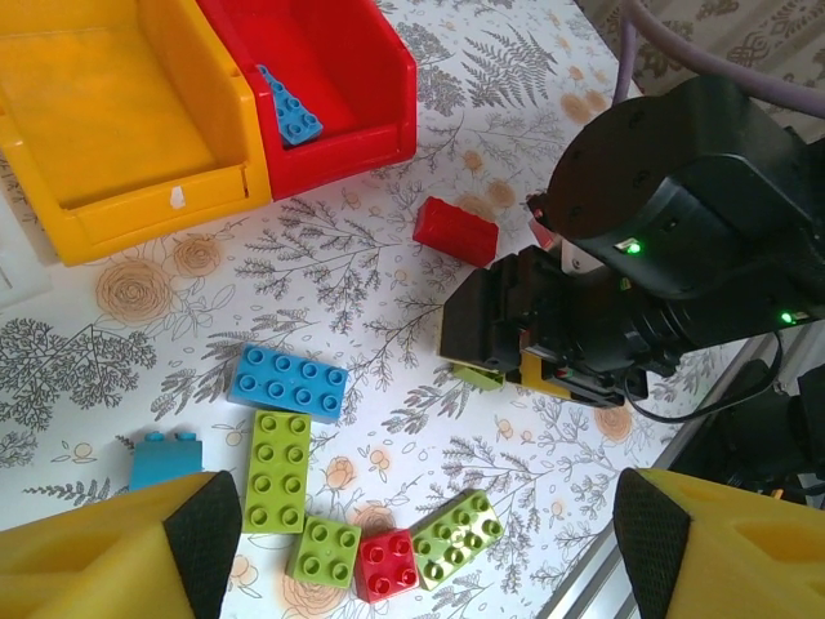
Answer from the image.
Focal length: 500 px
Prompt: In a coordinate system for this image where y increases upward, would the blue lego at (290,115) get a higher y value than the small red lego at (388,565)?
Response: Yes.

Prompt: If rows were numbered upward starting from the bottom edge, which of the blue lego at (290,115) or the small red lego at (388,565) would be in a lower-numbered row?
Response: The small red lego.

